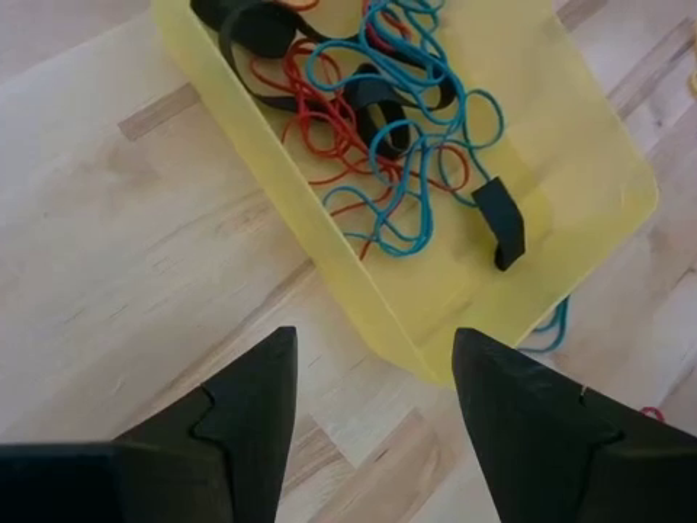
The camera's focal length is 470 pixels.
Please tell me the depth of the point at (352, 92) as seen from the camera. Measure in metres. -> About 0.261 metres from the camera.
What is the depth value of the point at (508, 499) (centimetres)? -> It's roughly 8.1 centimetres from the lens.
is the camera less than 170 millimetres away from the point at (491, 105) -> No
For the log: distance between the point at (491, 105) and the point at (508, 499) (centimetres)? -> Close to 28.9 centimetres.
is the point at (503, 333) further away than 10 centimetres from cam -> Yes
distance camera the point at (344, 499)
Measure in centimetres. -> Roughly 24.6 centimetres.
